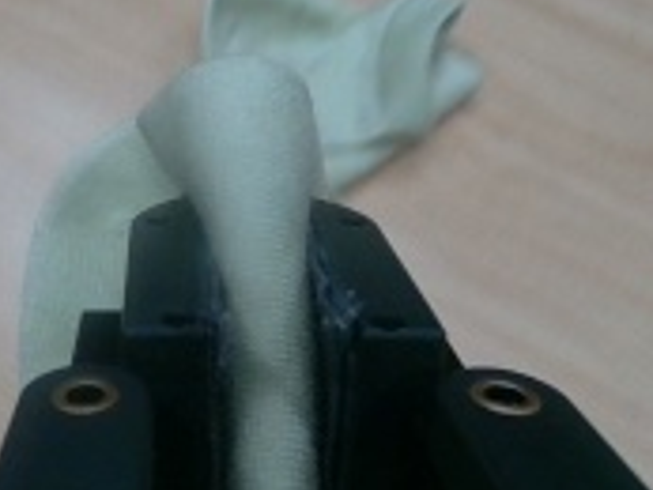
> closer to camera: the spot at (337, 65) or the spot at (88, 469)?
The spot at (88, 469).
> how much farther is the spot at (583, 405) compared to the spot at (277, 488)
Depth difference is 163 millimeters.
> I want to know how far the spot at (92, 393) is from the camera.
It's 71 millimeters away.
